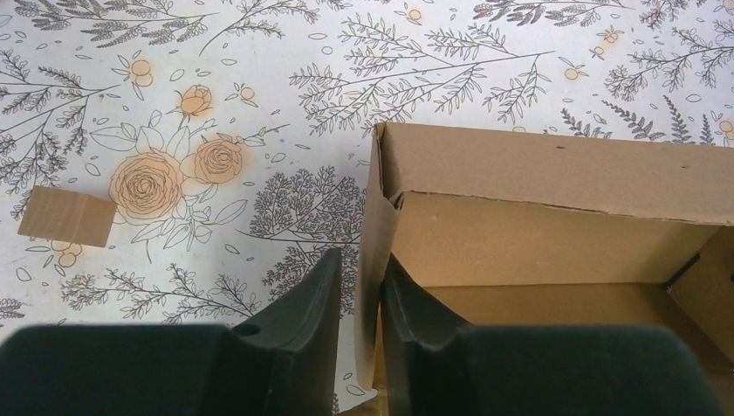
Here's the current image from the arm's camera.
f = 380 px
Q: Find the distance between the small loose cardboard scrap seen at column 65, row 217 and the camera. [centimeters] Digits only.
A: 17.5
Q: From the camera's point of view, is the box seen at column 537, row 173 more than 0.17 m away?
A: No.
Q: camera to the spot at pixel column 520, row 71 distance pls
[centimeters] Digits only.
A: 23.8
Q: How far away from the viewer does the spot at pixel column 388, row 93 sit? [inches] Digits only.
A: 9.0
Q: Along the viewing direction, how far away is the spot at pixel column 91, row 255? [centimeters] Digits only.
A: 19.6
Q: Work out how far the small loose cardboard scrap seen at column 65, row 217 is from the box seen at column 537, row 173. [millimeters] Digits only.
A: 204
